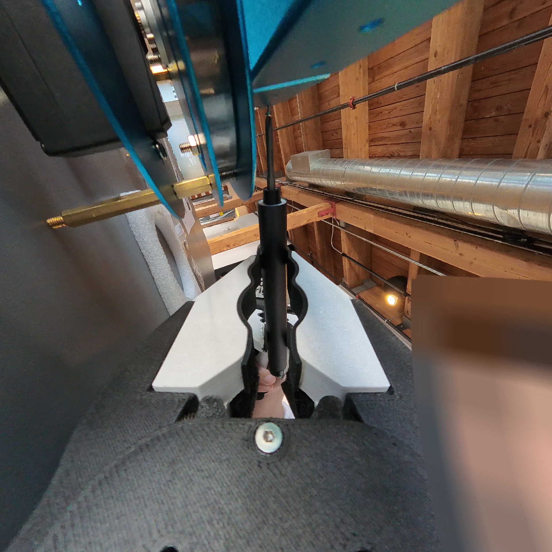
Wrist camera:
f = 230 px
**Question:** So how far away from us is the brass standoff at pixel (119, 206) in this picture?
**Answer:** From where the picture was taken, the brass standoff at pixel (119, 206) is about 9.2 cm away.

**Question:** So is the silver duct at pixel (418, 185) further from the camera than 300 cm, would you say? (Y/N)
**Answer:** N

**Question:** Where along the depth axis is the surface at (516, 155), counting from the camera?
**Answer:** The z-distance from the camera to the surface at (516, 155) is 147.0 cm.

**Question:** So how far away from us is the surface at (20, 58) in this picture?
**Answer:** In camera coordinates, the surface at (20, 58) has a depth of 6.4 cm.

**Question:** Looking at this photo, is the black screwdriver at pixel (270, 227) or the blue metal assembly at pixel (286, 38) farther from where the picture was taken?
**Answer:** As for the black screwdriver at pixel (270, 227) and the blue metal assembly at pixel (286, 38), the farther away is the black screwdriver.

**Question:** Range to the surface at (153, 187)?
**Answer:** Relative to the camera, the surface at (153, 187) sits at a depth of 6.3 cm.

